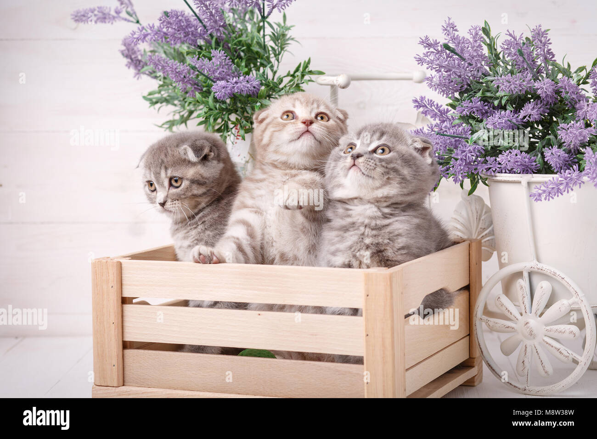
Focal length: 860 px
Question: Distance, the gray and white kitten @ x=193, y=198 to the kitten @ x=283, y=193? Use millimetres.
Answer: 114 mm.

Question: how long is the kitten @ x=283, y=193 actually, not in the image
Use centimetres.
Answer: 24.7 cm.

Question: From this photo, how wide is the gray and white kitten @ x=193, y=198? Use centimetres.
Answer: 8.6 cm.

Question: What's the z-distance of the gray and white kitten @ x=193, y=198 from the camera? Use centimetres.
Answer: 85.2 cm.

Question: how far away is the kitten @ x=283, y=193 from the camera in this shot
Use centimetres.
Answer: 78.3 cm.

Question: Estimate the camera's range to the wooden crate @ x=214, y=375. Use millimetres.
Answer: 765 mm.

